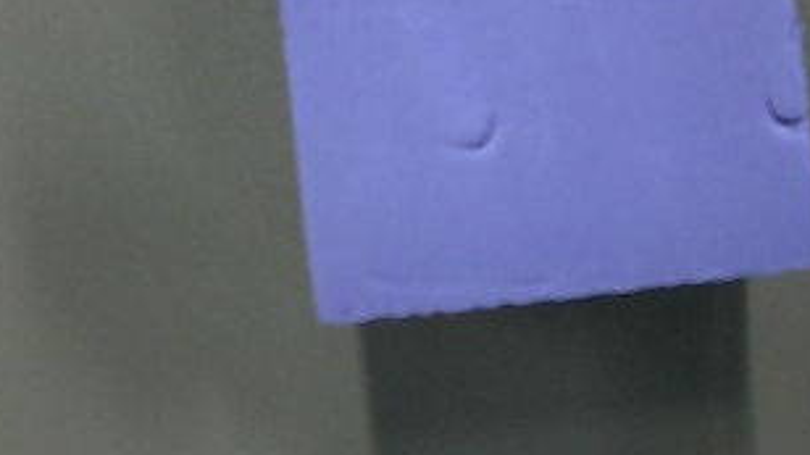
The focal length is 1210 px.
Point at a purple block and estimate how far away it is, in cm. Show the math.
Location: (548, 85)
Opposite edges: (290, 77), (796, 15)
Apparent span = √((796 − 290)² + (77 − 15)²) = 510 px
Real span ≈ 6.0 cm
Distance = focal length × real span / apparent span = 1210 × 6.0 / 510 = 14.2 cm
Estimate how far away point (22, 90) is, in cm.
20.8
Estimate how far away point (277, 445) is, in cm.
20.6
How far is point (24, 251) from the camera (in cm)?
20.8
